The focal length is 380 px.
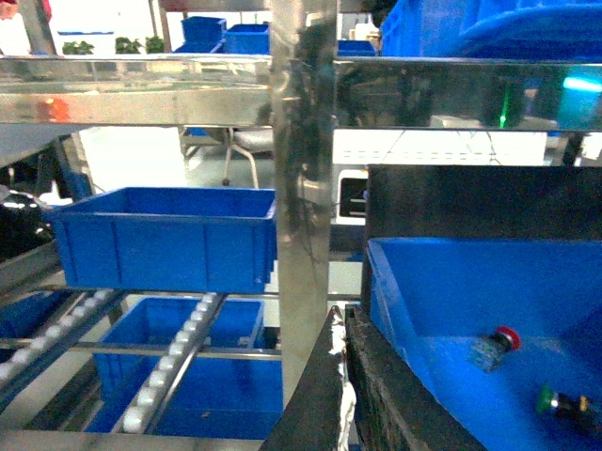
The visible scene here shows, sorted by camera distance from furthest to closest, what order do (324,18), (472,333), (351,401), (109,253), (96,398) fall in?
(96,398)
(109,253)
(472,333)
(324,18)
(351,401)

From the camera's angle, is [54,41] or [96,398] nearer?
[54,41]

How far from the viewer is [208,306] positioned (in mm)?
756

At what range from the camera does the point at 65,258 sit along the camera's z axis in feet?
2.572

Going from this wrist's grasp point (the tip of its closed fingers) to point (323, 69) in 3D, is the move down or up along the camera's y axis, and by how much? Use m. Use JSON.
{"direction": "up", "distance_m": 0.115}

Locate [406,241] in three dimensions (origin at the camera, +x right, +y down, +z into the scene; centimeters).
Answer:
(13.8, 0.8, 54.4)

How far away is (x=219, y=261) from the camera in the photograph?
30.35 inches

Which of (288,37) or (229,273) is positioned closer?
(288,37)

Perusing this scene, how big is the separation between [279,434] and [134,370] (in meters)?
0.999

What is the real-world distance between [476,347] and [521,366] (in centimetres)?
7.1

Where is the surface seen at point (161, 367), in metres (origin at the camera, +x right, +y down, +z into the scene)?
(-0.220, 0.198, 0.563)

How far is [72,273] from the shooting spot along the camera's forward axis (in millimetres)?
792

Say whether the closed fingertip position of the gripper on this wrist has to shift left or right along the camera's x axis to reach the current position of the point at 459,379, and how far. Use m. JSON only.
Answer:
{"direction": "right", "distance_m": 0.198}

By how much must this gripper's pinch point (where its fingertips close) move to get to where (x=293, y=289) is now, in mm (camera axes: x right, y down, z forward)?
(-21, 19, 186)

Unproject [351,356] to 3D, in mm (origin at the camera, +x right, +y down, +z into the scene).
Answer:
(10, 29, 90)

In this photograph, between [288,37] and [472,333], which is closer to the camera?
[288,37]

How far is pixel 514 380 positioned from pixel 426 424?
0.557 m

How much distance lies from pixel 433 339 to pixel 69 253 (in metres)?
0.721

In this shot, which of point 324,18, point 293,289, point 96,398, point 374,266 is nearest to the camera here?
point 324,18

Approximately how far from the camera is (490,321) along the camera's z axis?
1.945 ft

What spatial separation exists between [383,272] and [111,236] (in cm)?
57.1

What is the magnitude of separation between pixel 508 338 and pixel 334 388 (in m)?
0.581

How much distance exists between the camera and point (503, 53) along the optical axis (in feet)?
0.825

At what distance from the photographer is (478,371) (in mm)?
537

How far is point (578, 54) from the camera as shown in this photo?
9.26 inches

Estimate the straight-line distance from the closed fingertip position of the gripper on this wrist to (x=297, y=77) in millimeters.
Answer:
160

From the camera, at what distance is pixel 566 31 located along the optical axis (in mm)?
210
